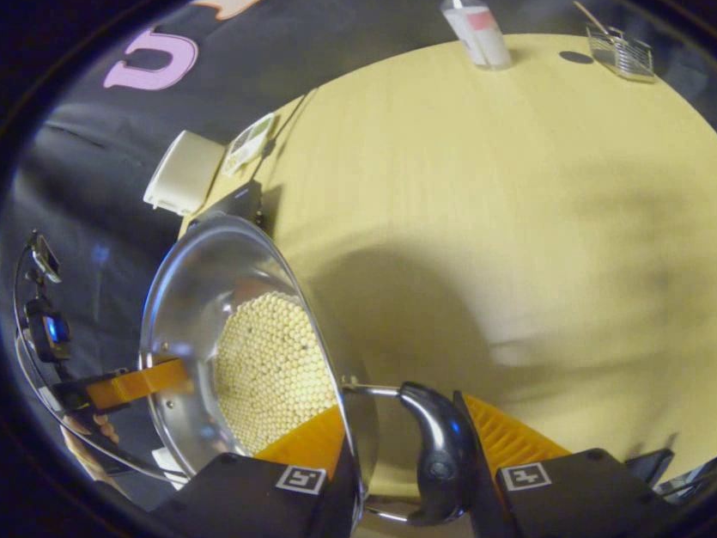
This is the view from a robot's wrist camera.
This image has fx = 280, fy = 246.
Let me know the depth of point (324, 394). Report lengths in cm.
18.3 centimetres.
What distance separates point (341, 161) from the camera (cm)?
35.9 centimetres.
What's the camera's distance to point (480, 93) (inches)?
10.3 inches.
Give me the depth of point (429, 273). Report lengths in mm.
242 millimetres.
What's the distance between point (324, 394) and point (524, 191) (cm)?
25.8 centimetres.
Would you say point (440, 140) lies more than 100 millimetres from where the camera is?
Yes.
